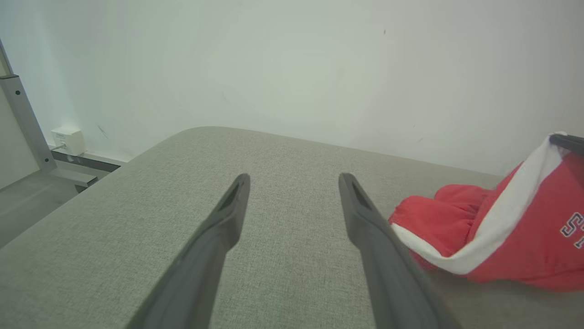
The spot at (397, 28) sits 51.5 cm from the camera.
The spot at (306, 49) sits 56.2 cm from the camera.
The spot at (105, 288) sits 18.0 cm from the camera.
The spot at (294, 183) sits 32.7 cm from the camera.
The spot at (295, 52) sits 56.9 cm from the camera.
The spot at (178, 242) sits 22.6 cm from the camera.
